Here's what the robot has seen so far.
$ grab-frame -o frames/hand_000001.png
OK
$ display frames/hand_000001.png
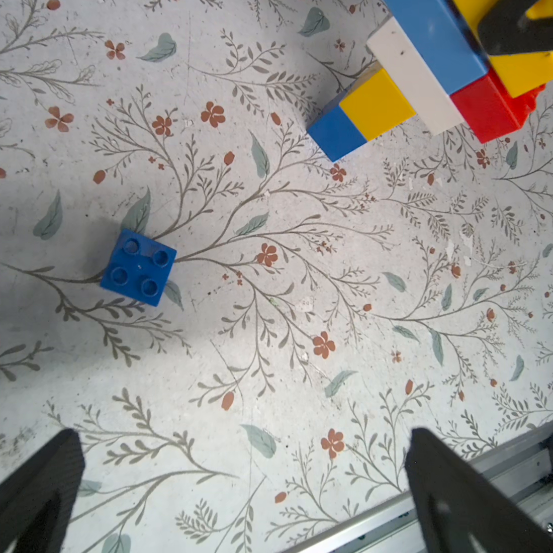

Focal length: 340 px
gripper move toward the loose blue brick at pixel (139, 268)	2.1 inches left, 0.0 inches up and 3.8 inches forward
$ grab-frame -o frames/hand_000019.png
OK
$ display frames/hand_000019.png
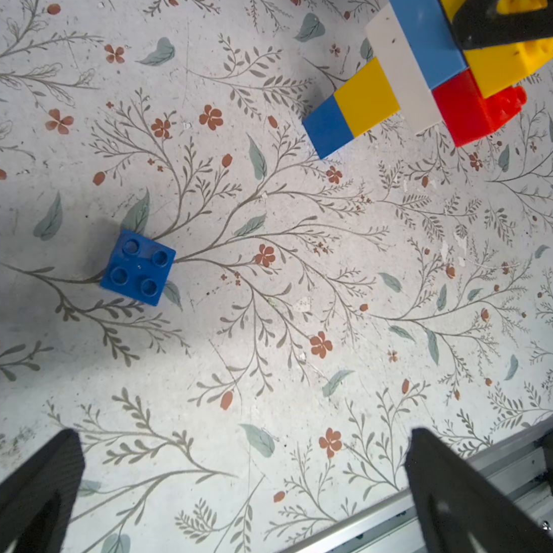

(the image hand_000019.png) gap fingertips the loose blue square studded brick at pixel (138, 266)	4.4 inches
